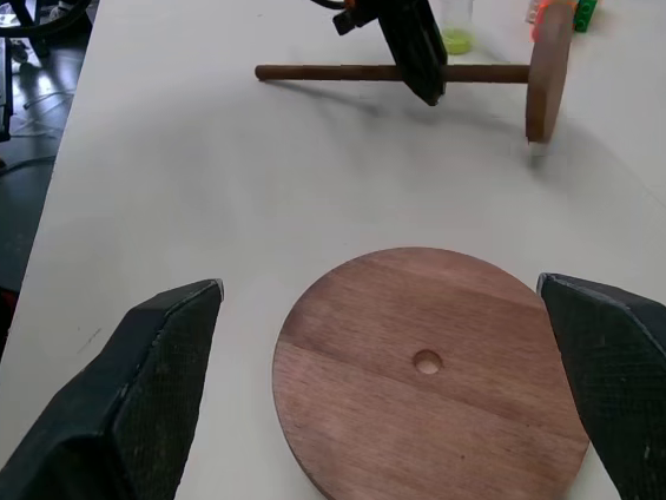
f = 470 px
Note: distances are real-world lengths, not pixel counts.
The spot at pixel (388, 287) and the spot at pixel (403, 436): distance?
2.7 in
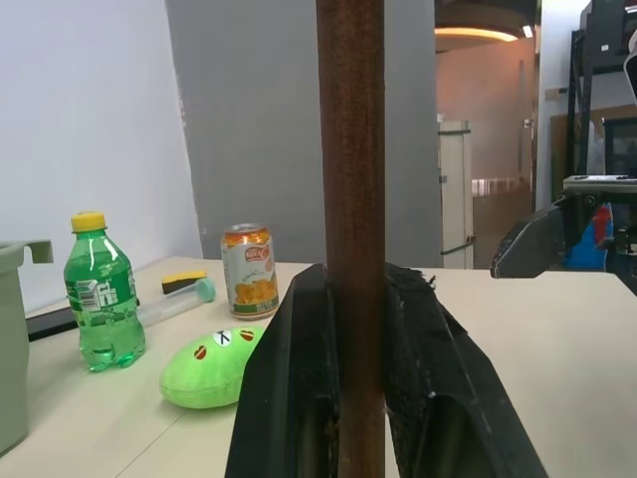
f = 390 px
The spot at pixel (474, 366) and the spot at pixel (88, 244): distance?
16.0 in
